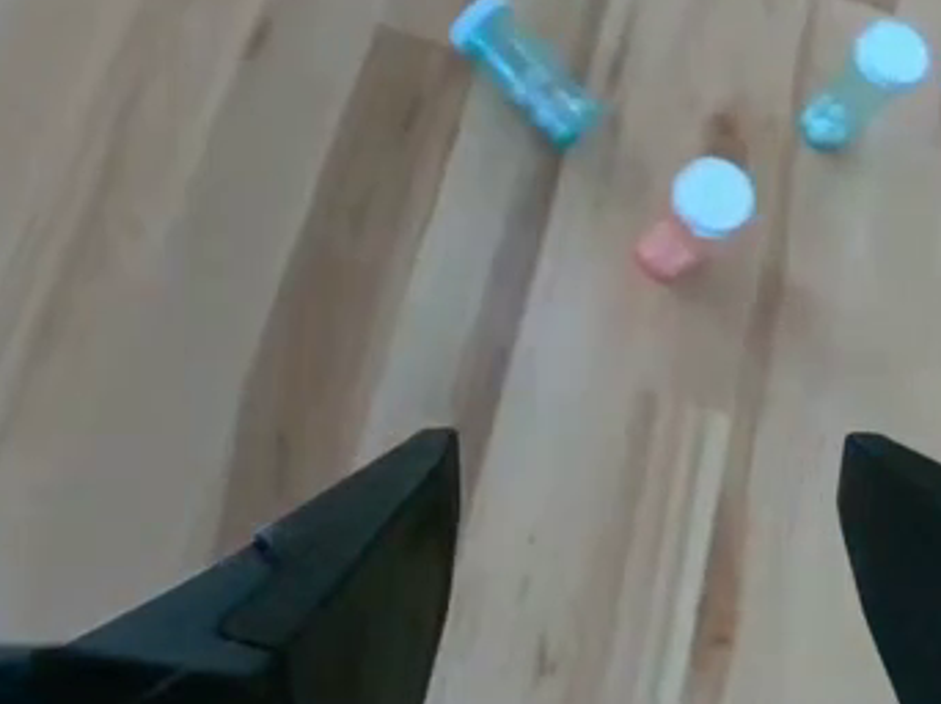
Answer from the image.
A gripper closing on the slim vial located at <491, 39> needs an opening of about 1.1 inches.
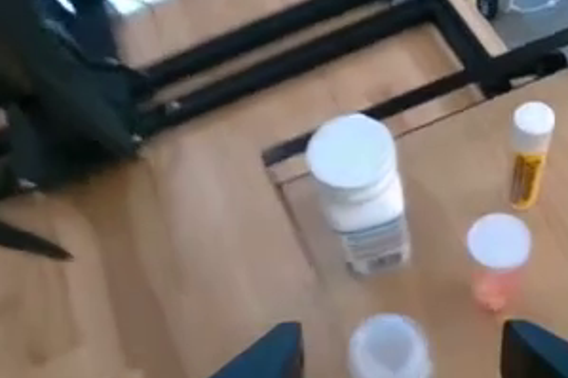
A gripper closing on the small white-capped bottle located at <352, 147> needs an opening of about 1.5 inches.
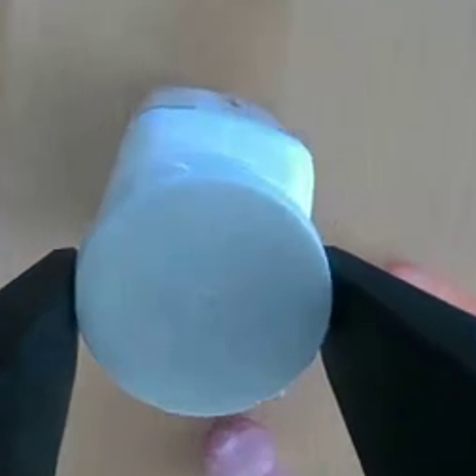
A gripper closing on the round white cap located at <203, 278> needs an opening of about 1.5 inches.
